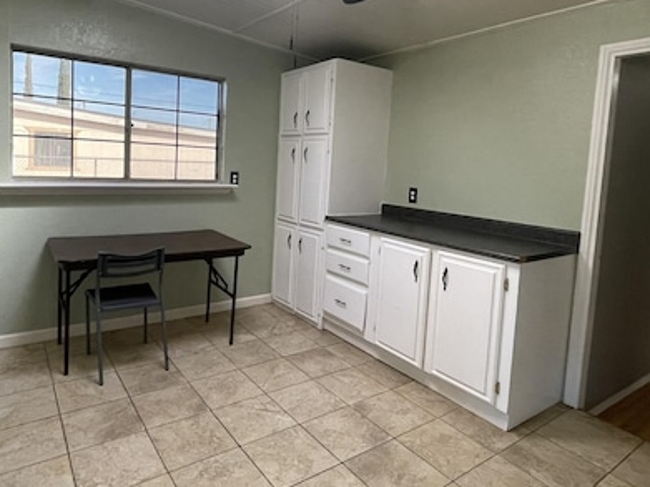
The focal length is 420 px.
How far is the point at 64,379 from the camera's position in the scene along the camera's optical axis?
7.90 ft

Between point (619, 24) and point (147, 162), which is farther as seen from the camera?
point (147, 162)

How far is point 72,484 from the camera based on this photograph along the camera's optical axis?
67.4 inches

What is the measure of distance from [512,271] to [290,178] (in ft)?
6.50

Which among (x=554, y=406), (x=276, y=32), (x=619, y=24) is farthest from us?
(x=276, y=32)

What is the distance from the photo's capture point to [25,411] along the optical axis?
2.11m

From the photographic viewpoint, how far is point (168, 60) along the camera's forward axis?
2955mm

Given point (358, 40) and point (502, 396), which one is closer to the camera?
point (502, 396)

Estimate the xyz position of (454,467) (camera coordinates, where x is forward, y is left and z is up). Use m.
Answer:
(2.03, -0.56, -0.97)

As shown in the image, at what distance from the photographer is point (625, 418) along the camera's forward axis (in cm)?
271

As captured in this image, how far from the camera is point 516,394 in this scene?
2.31 metres

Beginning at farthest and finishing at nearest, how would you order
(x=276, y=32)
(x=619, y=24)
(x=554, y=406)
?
1. (x=276, y=32)
2. (x=554, y=406)
3. (x=619, y=24)

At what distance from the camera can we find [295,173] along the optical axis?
3.50 metres

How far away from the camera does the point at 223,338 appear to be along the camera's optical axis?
10.2 ft

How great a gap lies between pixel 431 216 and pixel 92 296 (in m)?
2.36

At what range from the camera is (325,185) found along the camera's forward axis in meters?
3.25

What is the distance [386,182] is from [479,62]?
1166mm

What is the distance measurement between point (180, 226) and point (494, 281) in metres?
2.29

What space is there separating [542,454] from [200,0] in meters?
3.21

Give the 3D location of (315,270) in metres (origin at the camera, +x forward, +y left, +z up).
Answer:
(3.41, 0.10, -0.19)

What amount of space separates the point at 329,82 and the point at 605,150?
71.6 inches

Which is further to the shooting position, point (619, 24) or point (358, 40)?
point (358, 40)

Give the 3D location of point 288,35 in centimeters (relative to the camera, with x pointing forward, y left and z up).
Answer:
(317, 30, 167)
